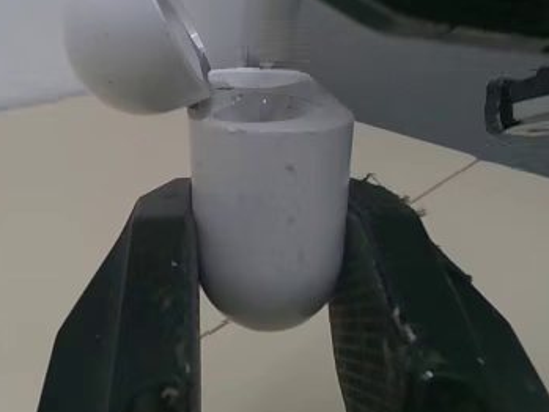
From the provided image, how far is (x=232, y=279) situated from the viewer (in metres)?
0.078

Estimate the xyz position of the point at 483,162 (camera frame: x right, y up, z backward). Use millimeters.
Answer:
(203, 43, -625)

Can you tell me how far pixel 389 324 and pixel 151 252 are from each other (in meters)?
0.028

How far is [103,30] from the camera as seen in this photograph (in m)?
0.068

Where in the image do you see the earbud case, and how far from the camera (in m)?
(269, 156), 0.072 m

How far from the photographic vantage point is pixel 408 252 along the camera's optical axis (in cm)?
7.4

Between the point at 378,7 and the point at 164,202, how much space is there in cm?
3.9

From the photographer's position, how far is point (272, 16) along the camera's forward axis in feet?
0.227

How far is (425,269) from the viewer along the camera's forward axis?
0.071m

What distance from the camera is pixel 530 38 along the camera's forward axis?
0.083 meters

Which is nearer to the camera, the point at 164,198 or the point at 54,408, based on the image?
the point at 54,408

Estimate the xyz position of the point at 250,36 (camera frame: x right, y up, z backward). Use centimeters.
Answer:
(-0.3, 2.0, -7.2)

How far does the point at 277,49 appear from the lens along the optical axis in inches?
2.82

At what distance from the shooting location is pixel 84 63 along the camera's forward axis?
71mm

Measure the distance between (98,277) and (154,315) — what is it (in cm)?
1.1

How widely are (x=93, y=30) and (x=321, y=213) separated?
0.034 meters
